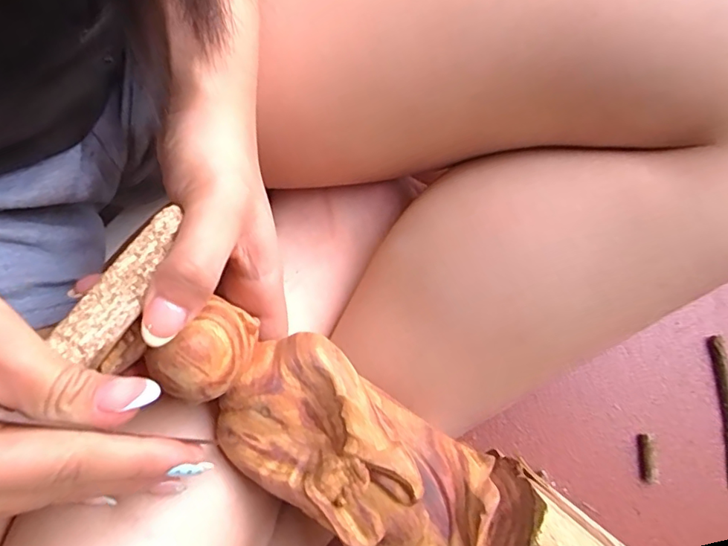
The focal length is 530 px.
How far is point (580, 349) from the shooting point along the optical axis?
0.252 m

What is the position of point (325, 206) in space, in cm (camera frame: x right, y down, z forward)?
(-2.3, -3.9, 31.1)

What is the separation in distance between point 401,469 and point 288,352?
66 millimetres

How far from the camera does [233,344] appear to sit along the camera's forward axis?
0.663 ft

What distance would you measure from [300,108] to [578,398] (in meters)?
0.268

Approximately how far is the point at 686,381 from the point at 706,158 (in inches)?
8.47

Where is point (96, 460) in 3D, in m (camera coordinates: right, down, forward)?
(-0.082, 0.057, 0.155)

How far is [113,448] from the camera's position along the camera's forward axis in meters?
0.160

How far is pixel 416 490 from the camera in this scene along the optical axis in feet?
0.712

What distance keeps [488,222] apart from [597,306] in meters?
0.059

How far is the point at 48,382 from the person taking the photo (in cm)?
15.4

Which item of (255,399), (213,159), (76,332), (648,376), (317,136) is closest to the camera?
(76,332)

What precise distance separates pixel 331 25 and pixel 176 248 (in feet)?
0.452

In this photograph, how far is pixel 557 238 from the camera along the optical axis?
233 mm

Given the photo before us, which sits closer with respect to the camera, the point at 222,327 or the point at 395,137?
the point at 222,327

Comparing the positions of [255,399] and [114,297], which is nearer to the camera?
[114,297]

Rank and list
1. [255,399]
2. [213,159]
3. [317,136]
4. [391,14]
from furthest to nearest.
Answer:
[317,136], [391,14], [255,399], [213,159]

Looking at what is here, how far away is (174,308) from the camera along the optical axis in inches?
6.91

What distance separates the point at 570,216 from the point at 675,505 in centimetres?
25.5

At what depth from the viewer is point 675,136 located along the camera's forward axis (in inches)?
9.01

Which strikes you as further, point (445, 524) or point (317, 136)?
point (317, 136)

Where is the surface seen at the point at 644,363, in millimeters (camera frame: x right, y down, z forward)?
(194, 63, 382)

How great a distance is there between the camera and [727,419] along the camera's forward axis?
38.0cm
